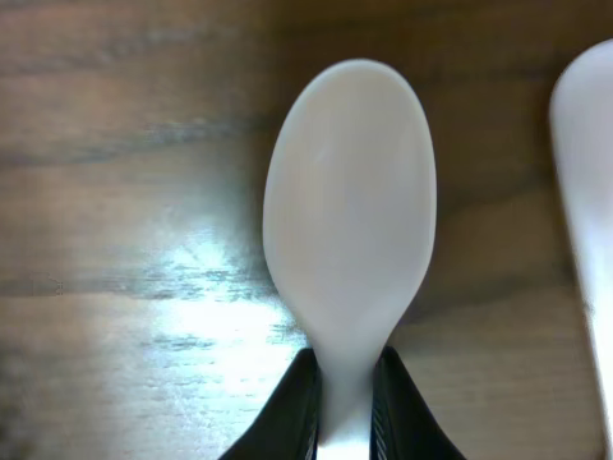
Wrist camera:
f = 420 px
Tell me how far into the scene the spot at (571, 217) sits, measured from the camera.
86 mm

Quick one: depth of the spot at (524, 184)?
85 mm

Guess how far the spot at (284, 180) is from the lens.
85 mm

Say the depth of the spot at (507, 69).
77 mm

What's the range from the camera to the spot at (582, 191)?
80 mm

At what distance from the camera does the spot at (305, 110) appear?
80 mm

